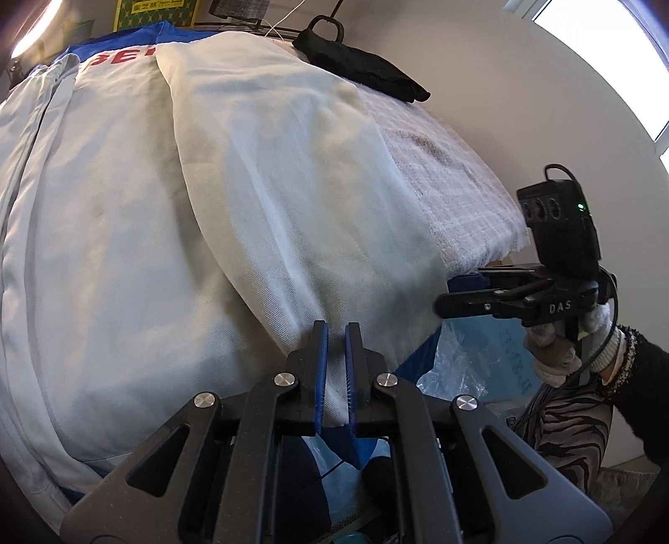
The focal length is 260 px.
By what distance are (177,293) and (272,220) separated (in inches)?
2.45

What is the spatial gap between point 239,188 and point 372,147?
11.3cm

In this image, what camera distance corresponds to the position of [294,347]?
0.108 metres

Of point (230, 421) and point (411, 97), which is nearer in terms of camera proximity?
point (230, 421)

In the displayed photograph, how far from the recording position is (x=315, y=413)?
0.064 meters

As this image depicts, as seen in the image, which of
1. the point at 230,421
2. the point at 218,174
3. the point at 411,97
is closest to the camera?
the point at 230,421

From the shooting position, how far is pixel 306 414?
2.50 inches

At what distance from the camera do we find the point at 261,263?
11.4 cm

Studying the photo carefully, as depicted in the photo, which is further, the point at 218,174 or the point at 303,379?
the point at 218,174

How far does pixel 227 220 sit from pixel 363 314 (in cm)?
8.5

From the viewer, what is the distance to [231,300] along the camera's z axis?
117mm

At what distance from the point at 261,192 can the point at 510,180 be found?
113.3 cm

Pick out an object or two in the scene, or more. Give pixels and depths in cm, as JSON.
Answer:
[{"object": "large white garment", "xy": [259, 201], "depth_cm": 12.7}, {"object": "black bag", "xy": [360, 69], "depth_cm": 39.1}]

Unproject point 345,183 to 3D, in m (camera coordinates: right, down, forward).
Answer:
(0.008, -0.056, 0.167)

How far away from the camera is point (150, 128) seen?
0.510 ft

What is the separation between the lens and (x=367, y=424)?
0.062 meters

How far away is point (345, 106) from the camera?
0.203 metres

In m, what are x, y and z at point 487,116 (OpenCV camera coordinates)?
(0.676, -0.669, 0.856)
